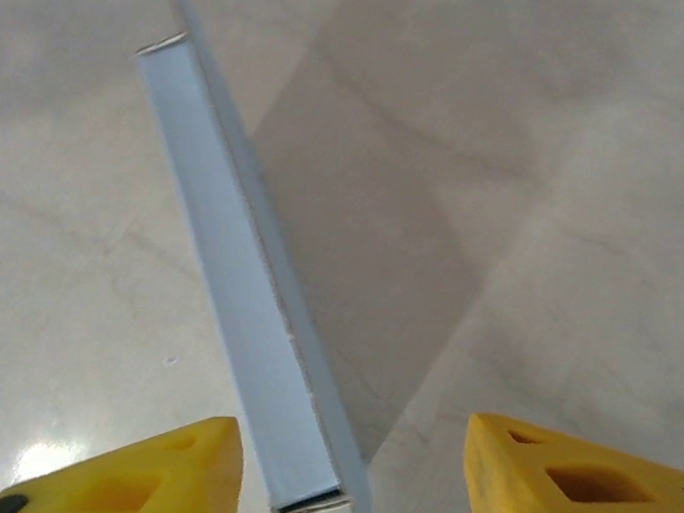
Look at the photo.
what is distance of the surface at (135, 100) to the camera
Maybe 14.5 inches.
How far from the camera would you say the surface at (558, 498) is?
2.4 inches.
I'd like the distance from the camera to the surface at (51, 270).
It's about 12.7 inches away.
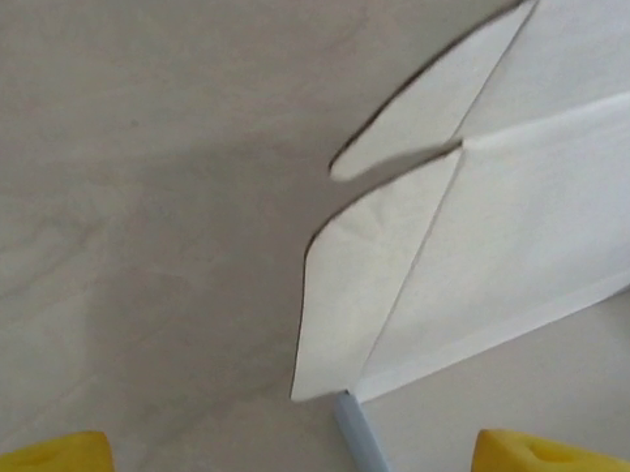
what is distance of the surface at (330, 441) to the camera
Maybe 8.3 inches.
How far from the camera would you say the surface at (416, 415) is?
8.7 inches.
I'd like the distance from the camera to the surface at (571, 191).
It's about 4.8 inches away.
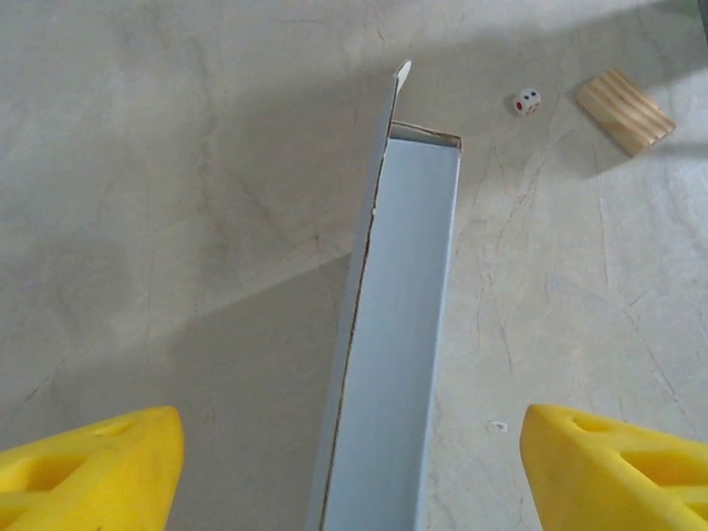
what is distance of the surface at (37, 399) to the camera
Maybe 10.4 inches.
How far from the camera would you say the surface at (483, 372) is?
10.1 inches.
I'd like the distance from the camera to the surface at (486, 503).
It's about 9.3 inches away.
